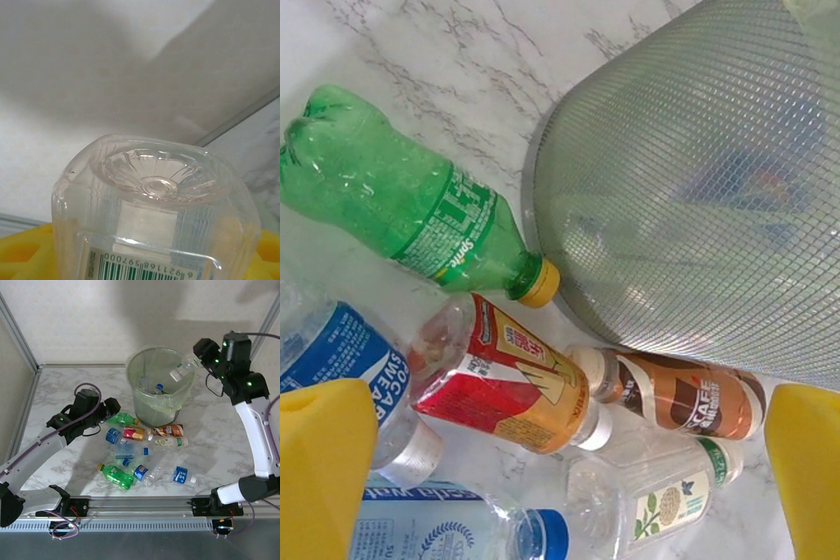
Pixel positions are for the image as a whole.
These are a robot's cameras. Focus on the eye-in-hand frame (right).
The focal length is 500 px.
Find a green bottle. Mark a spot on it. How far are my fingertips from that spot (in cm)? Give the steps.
Where the fingertips would meet: pixel (570, 407), depth ≈ 9.5 cm
Green bottle: pixel (404, 210), depth ≈ 23.2 cm
Ahead = object depth − fingertip depth = 23.2 − 9.5 = 13.7 cm
Right of the fingertips ≈ -7.6 cm
Down from the fingertips ≈ -4.9 cm
Distance = √(ahead² + right² + down²) = √(13.7² + (-7.6)² + (-4.9)²) = 16.4 cm
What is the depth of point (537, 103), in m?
0.352
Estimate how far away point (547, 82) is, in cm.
35.7
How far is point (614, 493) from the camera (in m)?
0.297
